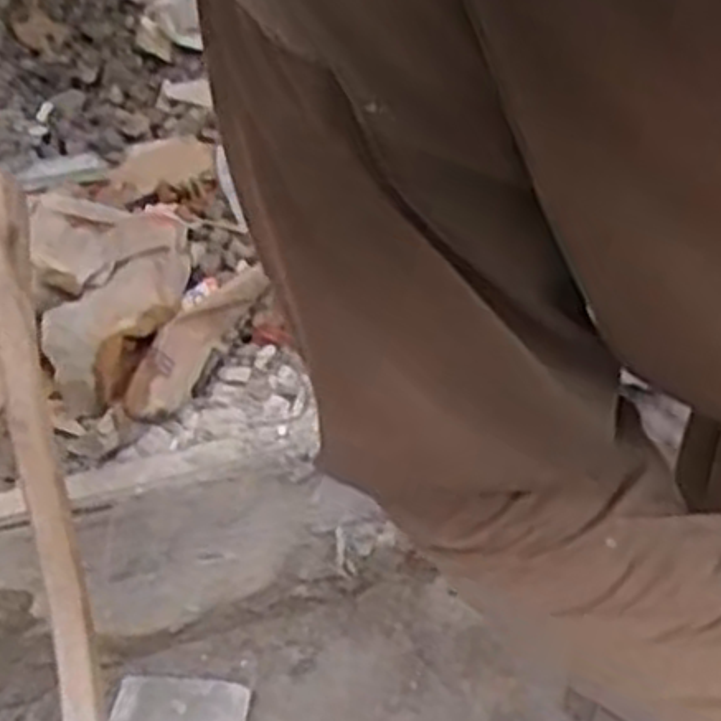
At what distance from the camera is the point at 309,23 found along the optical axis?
0.265 metres

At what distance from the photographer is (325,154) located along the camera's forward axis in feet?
0.967

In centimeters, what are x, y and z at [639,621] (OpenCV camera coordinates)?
(9.7, 9.1, 40.2)

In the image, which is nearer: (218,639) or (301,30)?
(301,30)

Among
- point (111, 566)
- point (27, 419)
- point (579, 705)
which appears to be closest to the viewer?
point (27, 419)

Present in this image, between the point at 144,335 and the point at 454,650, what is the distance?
53.5 cm

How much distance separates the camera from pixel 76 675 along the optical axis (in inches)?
41.37

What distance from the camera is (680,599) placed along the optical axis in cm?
40.2

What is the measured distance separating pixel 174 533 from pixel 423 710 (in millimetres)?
369

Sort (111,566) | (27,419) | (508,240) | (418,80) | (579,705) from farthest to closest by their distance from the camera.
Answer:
(579,705)
(111,566)
(27,419)
(508,240)
(418,80)

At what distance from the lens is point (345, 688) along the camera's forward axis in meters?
1.365

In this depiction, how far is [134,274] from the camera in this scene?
50.03 inches

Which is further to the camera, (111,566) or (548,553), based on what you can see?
(111,566)

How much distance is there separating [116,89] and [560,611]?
1.108 m

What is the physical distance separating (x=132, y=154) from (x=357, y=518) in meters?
0.498

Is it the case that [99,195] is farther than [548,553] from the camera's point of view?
Yes

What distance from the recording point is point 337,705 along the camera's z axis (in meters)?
1.348

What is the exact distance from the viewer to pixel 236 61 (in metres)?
0.293

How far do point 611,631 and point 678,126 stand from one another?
209 mm

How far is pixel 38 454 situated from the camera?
0.979 m

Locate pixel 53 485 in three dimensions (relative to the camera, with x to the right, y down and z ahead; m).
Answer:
(-0.264, 0.108, 0.986)

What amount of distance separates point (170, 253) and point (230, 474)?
26.6 cm

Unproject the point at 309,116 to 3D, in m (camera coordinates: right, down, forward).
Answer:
(-0.013, -0.060, 0.288)
